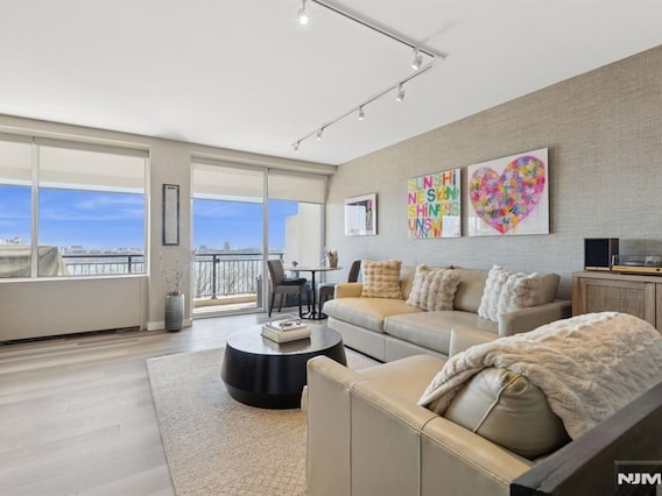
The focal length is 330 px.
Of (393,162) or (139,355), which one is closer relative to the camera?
(139,355)

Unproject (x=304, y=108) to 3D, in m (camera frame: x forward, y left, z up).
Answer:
(3.57, 0.29, 1.49)

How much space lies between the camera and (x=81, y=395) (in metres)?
2.46

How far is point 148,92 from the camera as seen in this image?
309 centimetres

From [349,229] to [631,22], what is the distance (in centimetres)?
398

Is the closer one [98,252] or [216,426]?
[216,426]

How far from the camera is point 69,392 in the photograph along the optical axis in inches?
98.0

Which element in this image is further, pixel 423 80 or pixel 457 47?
pixel 423 80

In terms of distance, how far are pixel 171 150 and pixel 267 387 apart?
12.0ft

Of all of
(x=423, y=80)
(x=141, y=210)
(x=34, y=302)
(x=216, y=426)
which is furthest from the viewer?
(x=141, y=210)

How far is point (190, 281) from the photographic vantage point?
473cm

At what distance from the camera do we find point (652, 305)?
2212mm

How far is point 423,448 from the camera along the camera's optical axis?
0.88m

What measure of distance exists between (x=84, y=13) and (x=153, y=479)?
2759mm

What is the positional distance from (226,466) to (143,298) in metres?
3.38

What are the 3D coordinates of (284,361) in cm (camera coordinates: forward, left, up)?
(227, 32, -78)

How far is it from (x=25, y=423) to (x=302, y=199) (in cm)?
476

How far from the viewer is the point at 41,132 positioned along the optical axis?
148 inches

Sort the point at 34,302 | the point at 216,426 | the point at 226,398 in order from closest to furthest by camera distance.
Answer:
the point at 216,426 < the point at 226,398 < the point at 34,302

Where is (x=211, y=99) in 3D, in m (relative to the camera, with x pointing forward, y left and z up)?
(3.27, 1.20, 1.48)

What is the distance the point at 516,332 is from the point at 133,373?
3.15m

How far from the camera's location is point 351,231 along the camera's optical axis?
5.63m

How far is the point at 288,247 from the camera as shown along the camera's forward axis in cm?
638
